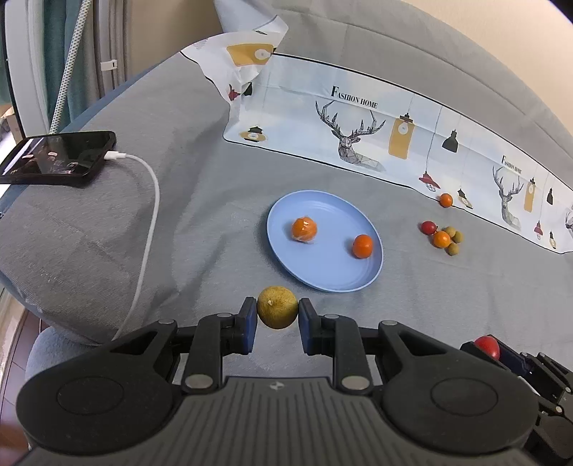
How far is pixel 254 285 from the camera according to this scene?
35.2cm

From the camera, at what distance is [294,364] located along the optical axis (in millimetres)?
297

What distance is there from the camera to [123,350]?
7.2cm

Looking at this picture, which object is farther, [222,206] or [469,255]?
[469,255]

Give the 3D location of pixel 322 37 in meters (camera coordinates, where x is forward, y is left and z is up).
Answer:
(0.505, -0.104, 0.491)

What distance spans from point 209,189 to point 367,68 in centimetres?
49.8

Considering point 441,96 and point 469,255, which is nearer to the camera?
point 469,255

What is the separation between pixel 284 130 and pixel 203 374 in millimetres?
635

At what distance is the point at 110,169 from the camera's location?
22.1 cm

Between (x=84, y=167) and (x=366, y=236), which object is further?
(x=366, y=236)

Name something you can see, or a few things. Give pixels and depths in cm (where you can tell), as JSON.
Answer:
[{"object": "white cable", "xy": [152, 222]}, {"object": "bare orange", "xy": [362, 246], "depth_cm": 41.0}, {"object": "lone orange", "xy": [446, 199], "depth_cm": 57.3}, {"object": "yellow-green round fruit", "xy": [277, 306], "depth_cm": 13.0}, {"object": "phone", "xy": [59, 157], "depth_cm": 19.1}, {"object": "blue plate", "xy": [324, 277], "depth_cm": 38.7}]

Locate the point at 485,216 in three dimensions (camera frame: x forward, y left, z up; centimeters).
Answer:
(62.2, -61.9, 6.9)

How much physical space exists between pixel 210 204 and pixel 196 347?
36.0cm

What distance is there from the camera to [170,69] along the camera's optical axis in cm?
35.4

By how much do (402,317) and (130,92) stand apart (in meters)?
0.53

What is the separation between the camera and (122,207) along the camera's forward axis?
0.23 meters

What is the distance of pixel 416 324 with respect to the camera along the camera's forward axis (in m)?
0.37

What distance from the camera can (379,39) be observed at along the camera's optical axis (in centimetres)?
49.0
